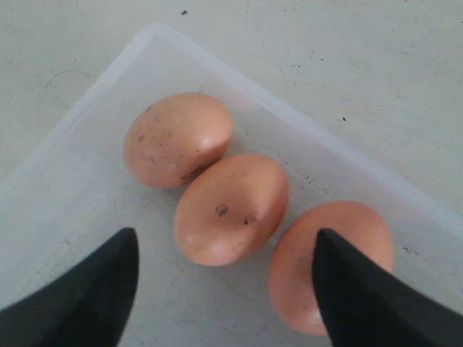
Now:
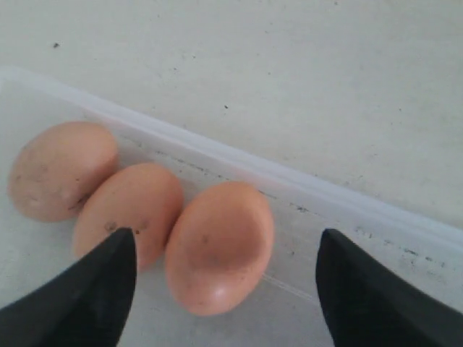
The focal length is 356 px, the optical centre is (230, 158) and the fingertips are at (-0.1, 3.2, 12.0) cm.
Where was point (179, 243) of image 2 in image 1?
[291, 250]
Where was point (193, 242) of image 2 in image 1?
[306, 253]
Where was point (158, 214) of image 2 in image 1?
[268, 209]
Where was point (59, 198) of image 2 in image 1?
[175, 165]
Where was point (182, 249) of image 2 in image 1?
[295, 258]
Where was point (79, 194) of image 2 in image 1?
[195, 165]
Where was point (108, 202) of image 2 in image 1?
[221, 182]
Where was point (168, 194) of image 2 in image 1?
[281, 192]
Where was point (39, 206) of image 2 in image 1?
[155, 170]
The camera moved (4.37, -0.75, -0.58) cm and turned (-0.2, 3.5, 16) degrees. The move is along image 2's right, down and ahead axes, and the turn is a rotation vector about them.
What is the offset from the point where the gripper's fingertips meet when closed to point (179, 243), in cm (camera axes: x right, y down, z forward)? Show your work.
Same point in image 1: (291, 250)
Lens distortion: small
With the camera's turn undone = (291, 250) rotated by (0.2, -3.5, -16) degrees = (292, 231)
Parallax in x = 292 - 179 = 113 px
Pixels from centre = 292 - 230 = 62 px
Depth = (focal length * move right - pixels from centre * move ahead) / parallax = (356 * 4.37 - 62 * (-0.58)) / 113 = (1555.72 - (-35.96)) / 113 = 1591.68 / 113 = 14.1 cm
Right of the camera = (x - centre x) * depth / focal length = (179 - 230) * 14.1 / 356 = -2.0 cm
Down from the camera = (y - centre y) * depth / focal length = (243 - 158) * 14.1 / 356 = 3.4 cm
Offset = (right, down, depth) - fingertips = (-2.0, 3.4, 14.1) - (-0.1, 3.2, 12.0) = (-1.9, 0.2, 2.1) cm
Between the fingers? no
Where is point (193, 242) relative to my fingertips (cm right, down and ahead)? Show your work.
Same point in image 1: (306, 253)
Lens distortion: small
With the camera's turn undone = (306, 253) rotated by (0.2, -3.5, -16) degrees = (306, 229)
Parallax in x = 306 - 193 = 113 px
Pixels from centre = 306 - 230 = 76 px
Depth = (focal length * move right - pixels from centre * move ahead) / parallax = (356 * 4.37 - 76 * (-0.58)) / 113 = (1555.72 - (-44.08)) / 113 = 1599.8 / 113 = 14.2 cm
Right of the camera = (x - centre x) * depth / focal length = (193 - 230) * 14.2 / 356 = -1.5 cm
Down from the camera = (y - centre y) * depth / focal length = (242 - 158) * 14.2 / 356 = 3.4 cm
Offset = (right, down, depth) - fingertips = (-1.5, 3.4, 14.2) - (-0.1, 3.2, 12.0) = (-1.4, 0.2, 2.2) cm
Between the fingers? no
